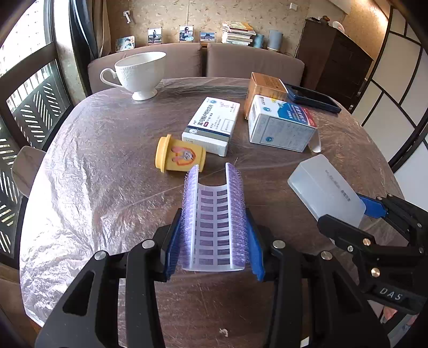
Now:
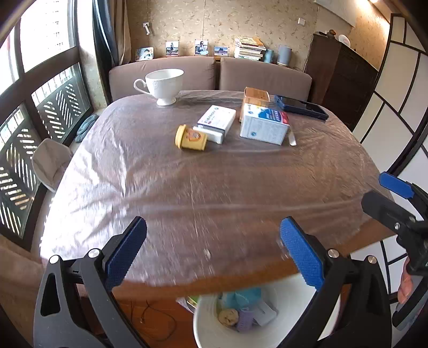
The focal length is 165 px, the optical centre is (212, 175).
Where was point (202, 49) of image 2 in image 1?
[187, 36]
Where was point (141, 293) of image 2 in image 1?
out of view
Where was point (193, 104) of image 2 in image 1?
[180, 97]
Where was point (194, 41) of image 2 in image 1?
[178, 27]
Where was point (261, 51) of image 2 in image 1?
[250, 36]
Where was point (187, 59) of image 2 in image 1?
[171, 46]
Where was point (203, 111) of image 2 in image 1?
[194, 106]
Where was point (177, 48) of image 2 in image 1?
[160, 36]
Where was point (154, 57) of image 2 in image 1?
[136, 46]
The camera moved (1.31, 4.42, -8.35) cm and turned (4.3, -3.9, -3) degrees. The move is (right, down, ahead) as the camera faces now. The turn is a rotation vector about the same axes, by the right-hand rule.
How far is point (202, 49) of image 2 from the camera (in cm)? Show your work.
In image 1: (187, 36)
Lens distortion: too large to triangulate
Estimated depth: about 120.4 cm
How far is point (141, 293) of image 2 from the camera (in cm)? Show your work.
In image 1: out of view, so can't triangulate
Estimated depth: about 12.1 cm
